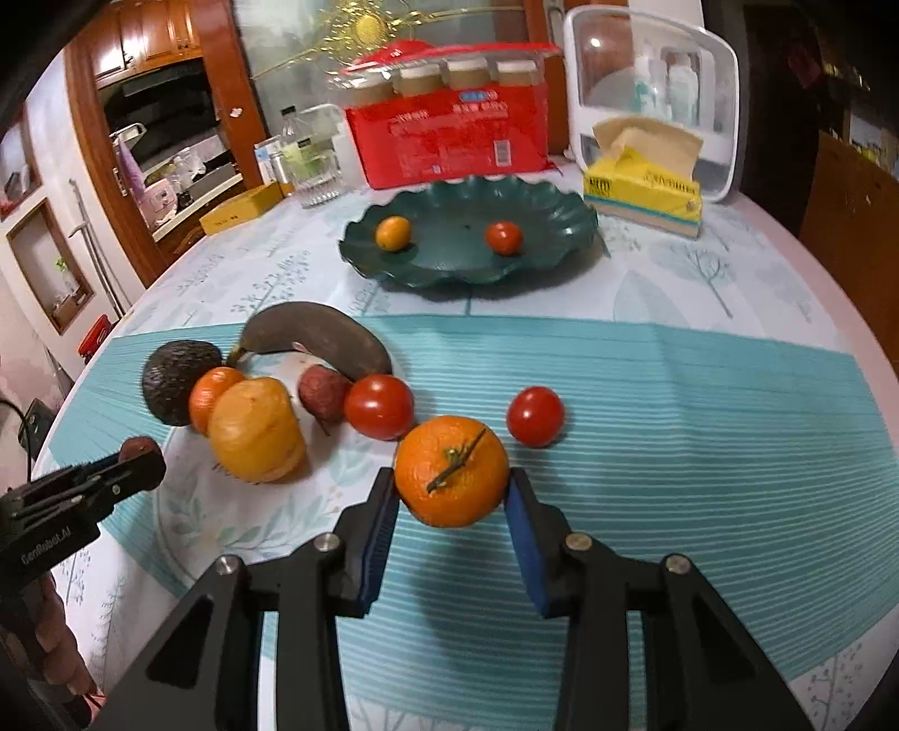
From what you can see on screen, is the green scalloped plate located at (x=450, y=216) up or down from the cherry tomato located at (x=535, y=417)?
up
Does the tangerine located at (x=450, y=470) measure less than 79 mm in width? Return a boolean.
True
Tell me whether the green scalloped plate located at (x=450, y=216) needs to go down or up in the image to reach the tangerine.
down
Is the green scalloped plate located at (x=450, y=216) farther from the camera or closer to it than the tangerine?
farther
Does the cherry tomato located at (x=535, y=417) measure under 11 mm across? Return a boolean.
False
In camera depth, does carrying the cherry tomato located at (x=535, y=417) to the green scalloped plate located at (x=450, y=216) take it farther from the lens or closer to the lens?
farther
